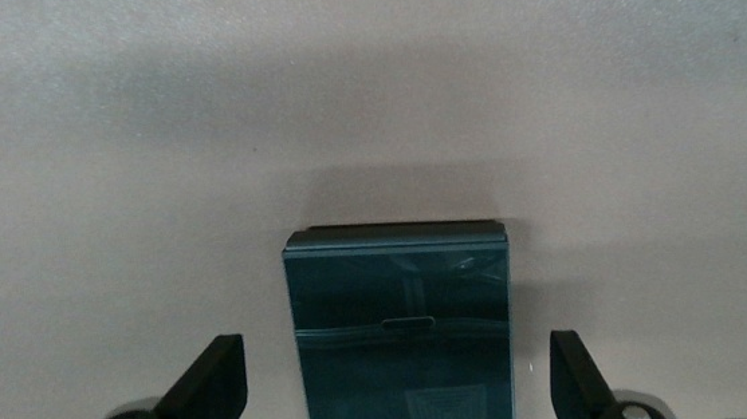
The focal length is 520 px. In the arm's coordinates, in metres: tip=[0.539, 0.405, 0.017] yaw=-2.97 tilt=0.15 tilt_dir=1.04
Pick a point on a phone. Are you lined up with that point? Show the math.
Phone: at (398, 339)
Going straight down, the gripper lands at: (399, 337)
Error right in the picture: about 0.000 m
Error up in the picture: about 0.000 m
Picture right, in the arm's axes = (cos(yaw), sin(yaw)) = (cos(-2.97), sin(-2.97)) = (-0.985, -0.171)
Picture up, in the arm's axes = (-sin(yaw), cos(yaw)) = (0.171, -0.985)
Move = error right * picture right + error up * picture up = 0.000 * (-0.985, -0.171) + 0.000 * (0.171, -0.985) = (0.000, 0.000) m
Goal = tip + move = (0.539, 0.405) + (0.000, 0.000) = (0.539, 0.405) m
Distance to move = sqrt(0.000^2 + 0.000^2) = 0.000 m
Lined up (within 0.02 m)? 0.000 < 0.02, so yes
